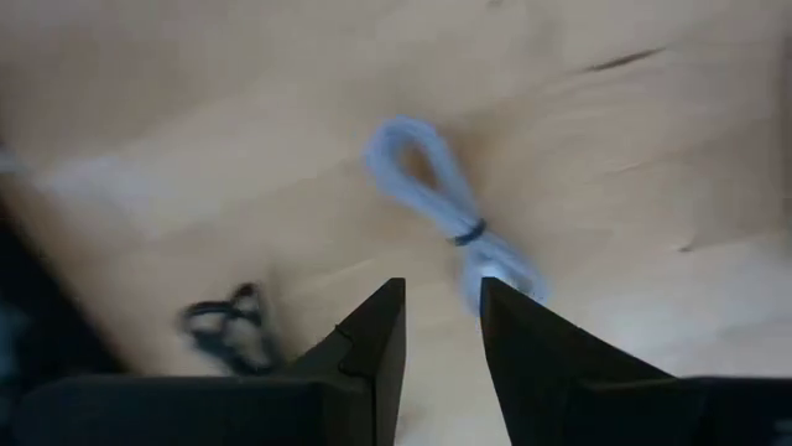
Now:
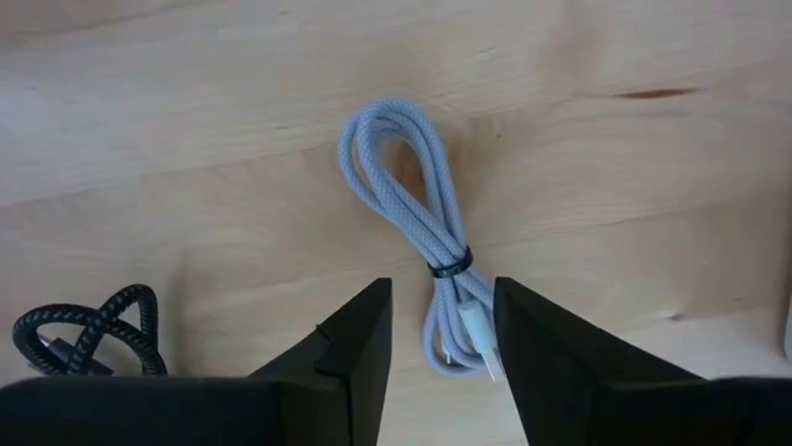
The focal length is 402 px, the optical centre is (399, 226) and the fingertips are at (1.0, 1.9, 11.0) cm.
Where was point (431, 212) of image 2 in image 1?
[446, 197]
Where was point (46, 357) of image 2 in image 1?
[199, 338]
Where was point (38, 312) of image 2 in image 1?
[189, 309]
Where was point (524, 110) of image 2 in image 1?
[511, 99]
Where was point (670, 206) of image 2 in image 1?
[659, 153]
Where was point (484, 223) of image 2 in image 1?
[495, 196]
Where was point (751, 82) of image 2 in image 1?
[711, 32]
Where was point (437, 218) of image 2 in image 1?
[452, 201]
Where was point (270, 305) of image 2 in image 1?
[341, 284]
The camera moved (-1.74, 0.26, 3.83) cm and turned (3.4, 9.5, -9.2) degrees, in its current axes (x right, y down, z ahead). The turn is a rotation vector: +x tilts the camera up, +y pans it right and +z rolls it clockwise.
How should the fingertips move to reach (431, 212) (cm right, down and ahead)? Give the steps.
Same point in image 1: (446, 197)
Lens distortion: small
With the camera's turn undone = (446, 197) rotated by (-3.4, -9.5, 9.2) degrees = (381, 223)
Shift in x = 381 − 431 = -50 px
Pixels from centre = 381 − 399 = -18 px
Depth = (focal length × move right − pixels from centre × move ahead) / shift = (402 × (-1.74) − (-18) × 3.83) / (-50) = (-699.48 − (-68.94)) / (-50) = -630.54 / (-50) = 12.6 cm
Right of the camera = (x − centre x) × depth / focal length = (431 − 399) × 12.6 / 402 = 1.0 cm
Down from the camera = (y − centre y) × depth / focal length = (212 − 226) × 12.6 / 402 = -0.4 cm
From the fingertips = (right, down, depth) − fingertips = (1.0, -0.4, 12.6) − (1.0, 1.9, 11.0) = (0.0, -2.3, 1.6) cm
Would the fingertips close on that exact spot? no
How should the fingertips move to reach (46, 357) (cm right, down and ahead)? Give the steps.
Same point in image 1: (199, 338)
Lens distortion: small
With the camera's turn undone = (199, 338) rotated by (-3.4, -9.5, 9.2) degrees = (83, 334)
Shift in x = 83 − 46 = 37 px
Pixels from centre = 83 − 399 = -316 px
Depth = (focal length × move right − pixels from centre × move ahead) / shift = (402 × (-1.74) − (-316) × 3.83) / 37 = (-699.48 − (-1210.28)) / 37 = 510.8 / 37 = 13.8 cm
Right of the camera ≈ -12.3 cm
Down from the camera ≈ 4.5 cm
From the fingertips = (right, down, depth) − fingertips = (-12.3, 4.5, 13.8) − (1.0, 1.9, 11.0) = (-13.3, 2.6, 2.8) cm
Would the fingertips close on that exact spot? no
